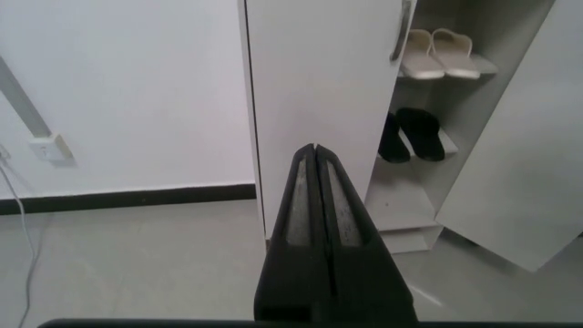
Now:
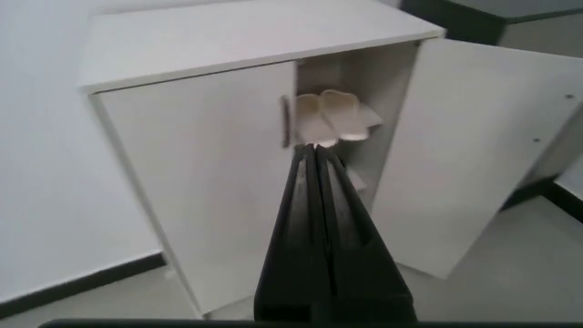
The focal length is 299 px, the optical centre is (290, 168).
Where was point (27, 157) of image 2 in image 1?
[154, 61]
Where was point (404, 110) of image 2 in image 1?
[532, 47]
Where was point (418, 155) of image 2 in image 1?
[536, 106]
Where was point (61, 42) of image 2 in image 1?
out of view
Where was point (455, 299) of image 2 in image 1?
[537, 305]
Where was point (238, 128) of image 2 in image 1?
[361, 22]
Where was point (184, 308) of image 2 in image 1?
[247, 242]
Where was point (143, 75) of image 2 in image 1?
out of view
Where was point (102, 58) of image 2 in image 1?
out of view
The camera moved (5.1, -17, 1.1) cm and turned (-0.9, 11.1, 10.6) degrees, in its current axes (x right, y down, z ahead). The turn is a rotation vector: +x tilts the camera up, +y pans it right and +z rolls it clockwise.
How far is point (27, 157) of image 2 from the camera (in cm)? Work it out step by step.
In image 1: (154, 61)
Lens distortion: small
With the camera's turn undone = (154, 61) rotated by (0.9, -11.1, -10.6) degrees = (54, 78)
Parallax in y = 78 − 157 = -79 px
Pixels from centre = 78 − 168 = -90 px
Depth = (focal length × move down − pixels from centre × move ahead) / parallax = (299 × (-17) − (-90) × 1.1) / (-79) = (-5083 − (-99)) / (-79) = -4984 / (-79) = 63.1 cm
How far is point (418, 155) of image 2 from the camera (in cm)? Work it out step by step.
In image 1: (536, 106)
Lens distortion: small
With the camera's turn undone = (536, 106) rotated by (0.9, -11.1, -10.6) degrees = (439, 75)
Parallax in y = 75 − 155 = -80 px
Pixels from centre = 75 − 168 = -93 px
Depth = (focal length × move down − pixels from centre × move ahead) / parallax = (299 × (-17) − (-93) × 1.1) / (-80) = (-5083 − (-102.3)) / (-80) = -4980.7 / (-80) = 62.3 cm
